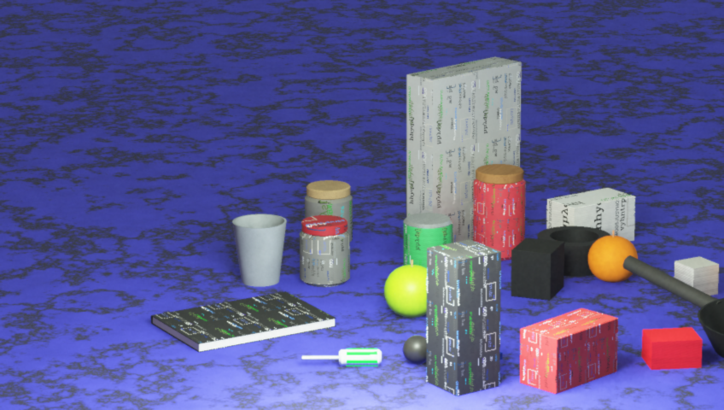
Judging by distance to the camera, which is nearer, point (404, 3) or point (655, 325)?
point (655, 325)

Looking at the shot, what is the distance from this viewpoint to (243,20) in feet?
18.488

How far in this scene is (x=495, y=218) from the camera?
3.654 m

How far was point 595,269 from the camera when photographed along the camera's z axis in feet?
11.619

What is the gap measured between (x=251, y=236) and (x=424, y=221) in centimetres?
26.2

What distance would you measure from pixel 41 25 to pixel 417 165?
213.3cm

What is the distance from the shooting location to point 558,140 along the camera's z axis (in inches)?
175.04

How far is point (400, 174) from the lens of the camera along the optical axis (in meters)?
4.200

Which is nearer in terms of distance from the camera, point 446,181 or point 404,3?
point 446,181

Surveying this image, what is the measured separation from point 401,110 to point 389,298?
135.9cm

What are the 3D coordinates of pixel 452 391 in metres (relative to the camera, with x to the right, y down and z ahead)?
(0.119, 0.245, 3.079)

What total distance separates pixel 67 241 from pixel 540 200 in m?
0.821

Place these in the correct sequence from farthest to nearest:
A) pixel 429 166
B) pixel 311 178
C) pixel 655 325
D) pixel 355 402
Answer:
1. pixel 311 178
2. pixel 429 166
3. pixel 655 325
4. pixel 355 402

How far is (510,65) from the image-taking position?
3.724 m

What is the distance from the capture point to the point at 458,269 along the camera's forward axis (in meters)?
3.029

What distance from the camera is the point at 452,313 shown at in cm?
305.2

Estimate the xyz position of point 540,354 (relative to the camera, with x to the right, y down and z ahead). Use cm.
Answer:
(23.5, 19.6, 308.5)
